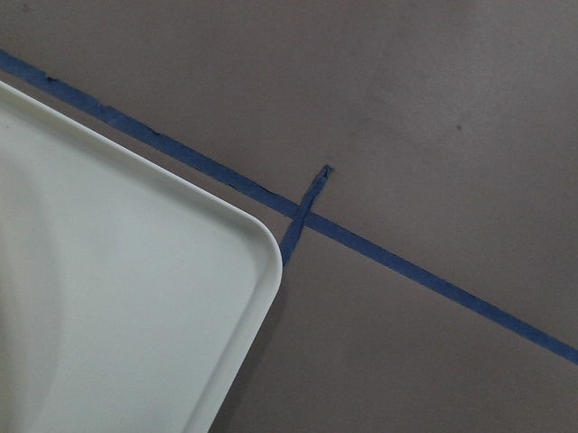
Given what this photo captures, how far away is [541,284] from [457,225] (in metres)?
0.088

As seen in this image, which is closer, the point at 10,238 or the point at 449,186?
the point at 10,238

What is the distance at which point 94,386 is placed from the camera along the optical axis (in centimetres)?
23.0

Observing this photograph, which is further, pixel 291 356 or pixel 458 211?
pixel 458 211

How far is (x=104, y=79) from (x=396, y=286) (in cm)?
22.7

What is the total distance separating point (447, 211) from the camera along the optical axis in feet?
1.001

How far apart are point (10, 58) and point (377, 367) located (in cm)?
29.0

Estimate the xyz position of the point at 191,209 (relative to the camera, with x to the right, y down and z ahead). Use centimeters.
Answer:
(-5.9, -0.5, 25.2)

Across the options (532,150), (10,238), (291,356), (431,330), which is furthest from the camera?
(532,150)

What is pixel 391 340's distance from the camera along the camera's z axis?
0.285 meters

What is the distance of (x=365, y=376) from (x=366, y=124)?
17.1 centimetres

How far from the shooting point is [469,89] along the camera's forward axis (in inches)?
12.56

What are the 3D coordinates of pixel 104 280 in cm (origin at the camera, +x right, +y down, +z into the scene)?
(-10.4, 3.4, 23.6)

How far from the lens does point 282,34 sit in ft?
0.919

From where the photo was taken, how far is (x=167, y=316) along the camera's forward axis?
243 millimetres

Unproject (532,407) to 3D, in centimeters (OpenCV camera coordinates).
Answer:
(18.2, 14.1, 31.3)

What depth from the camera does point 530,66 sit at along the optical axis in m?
0.338

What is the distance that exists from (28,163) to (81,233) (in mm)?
47

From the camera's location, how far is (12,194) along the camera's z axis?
226mm

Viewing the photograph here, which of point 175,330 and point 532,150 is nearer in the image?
point 175,330

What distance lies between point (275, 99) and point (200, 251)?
0.110 m

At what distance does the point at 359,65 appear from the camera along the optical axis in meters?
0.295

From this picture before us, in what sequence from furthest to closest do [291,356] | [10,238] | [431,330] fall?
[431,330] → [291,356] → [10,238]
